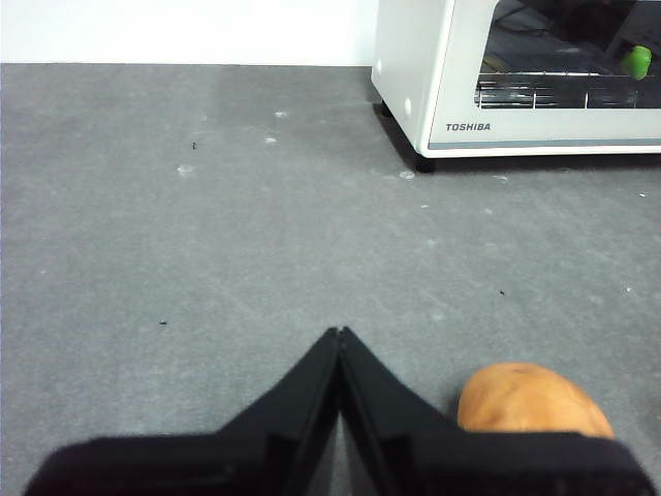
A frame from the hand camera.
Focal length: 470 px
### the surface at x=368, y=93 further from lens than the surface at x=38, y=333
Yes

### the surface at x=632, y=92 further from lens than the surface at x=128, y=274
Yes

### the surface at x=310, y=451 further from lens than the surface at x=530, y=154
No

### Next, the distance between the surface at x=530, y=154 and the surface at x=227, y=37. Report lengths in cm.
Approximately 47.3 centimetres

### What distance separates the surface at x=38, y=333 from the surface at x=128, y=274? Report lengths in cm.
Approximately 6.3 centimetres

### What is the true 3D distance from the surface at x=368, y=93 to the surface at x=632, y=92? Report lengths in cm.
Approximately 31.6 centimetres

### how far away is the surface at x=227, y=37 from the camera in this shot
Report lengths in cm.
Approximately 68.5 centimetres

